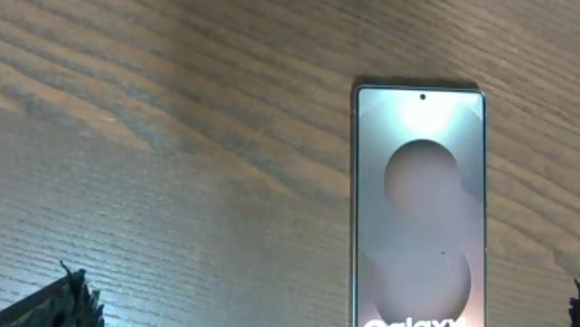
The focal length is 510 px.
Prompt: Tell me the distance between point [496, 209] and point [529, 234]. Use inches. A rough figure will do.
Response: Approximately 1 in.

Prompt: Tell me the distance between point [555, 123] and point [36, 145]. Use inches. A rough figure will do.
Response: Approximately 11 in.

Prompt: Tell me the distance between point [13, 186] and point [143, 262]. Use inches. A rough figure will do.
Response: Approximately 3 in.

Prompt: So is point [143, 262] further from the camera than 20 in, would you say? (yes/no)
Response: No.

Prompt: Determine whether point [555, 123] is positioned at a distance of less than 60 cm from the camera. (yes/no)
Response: Yes.

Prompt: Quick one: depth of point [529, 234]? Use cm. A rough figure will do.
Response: Approximately 29 cm.

